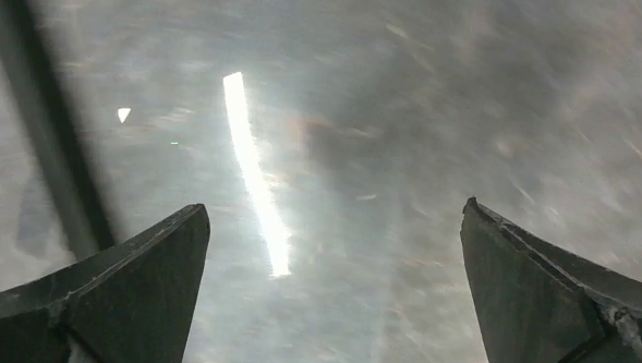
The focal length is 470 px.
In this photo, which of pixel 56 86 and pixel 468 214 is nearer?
pixel 468 214

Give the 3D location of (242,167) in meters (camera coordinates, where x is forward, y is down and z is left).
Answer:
(0.206, -0.006, 0.034)

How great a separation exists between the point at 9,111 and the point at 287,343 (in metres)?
0.173

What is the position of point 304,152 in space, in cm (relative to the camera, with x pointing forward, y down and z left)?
(19.7, -1.2, 0.7)

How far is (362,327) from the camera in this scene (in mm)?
215

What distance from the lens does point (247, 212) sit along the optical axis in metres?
0.212

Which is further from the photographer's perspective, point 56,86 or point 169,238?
point 56,86

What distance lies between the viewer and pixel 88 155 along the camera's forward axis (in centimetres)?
22.4

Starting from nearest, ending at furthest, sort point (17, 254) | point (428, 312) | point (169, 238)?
1. point (169, 238)
2. point (428, 312)
3. point (17, 254)

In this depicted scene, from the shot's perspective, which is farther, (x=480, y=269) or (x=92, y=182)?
(x=92, y=182)

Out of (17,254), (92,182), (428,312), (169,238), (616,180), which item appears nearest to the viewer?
(169,238)

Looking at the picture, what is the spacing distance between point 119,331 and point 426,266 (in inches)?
5.35

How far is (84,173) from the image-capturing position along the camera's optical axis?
0.222 metres

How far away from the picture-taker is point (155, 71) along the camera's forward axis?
203 millimetres

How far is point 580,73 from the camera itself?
162 millimetres

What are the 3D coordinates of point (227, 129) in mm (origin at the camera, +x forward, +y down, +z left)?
(202, -23, 40)

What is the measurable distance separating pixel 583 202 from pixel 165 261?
0.150 metres

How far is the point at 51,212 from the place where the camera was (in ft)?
0.787

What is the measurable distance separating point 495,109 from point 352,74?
0.056 metres

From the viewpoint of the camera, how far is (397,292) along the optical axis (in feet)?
0.675

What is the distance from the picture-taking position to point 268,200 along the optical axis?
20.7cm

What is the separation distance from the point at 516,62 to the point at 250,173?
11.6 cm

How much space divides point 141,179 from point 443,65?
0.144 meters
